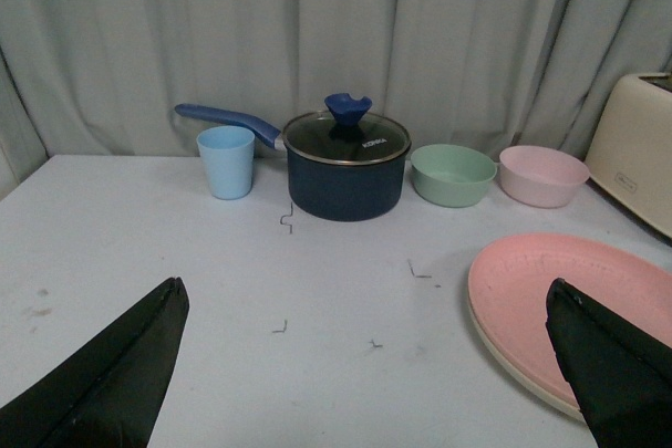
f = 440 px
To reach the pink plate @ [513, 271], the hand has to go right.
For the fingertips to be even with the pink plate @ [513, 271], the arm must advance 286mm.
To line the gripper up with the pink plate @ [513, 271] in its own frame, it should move 201mm right and 243mm down.
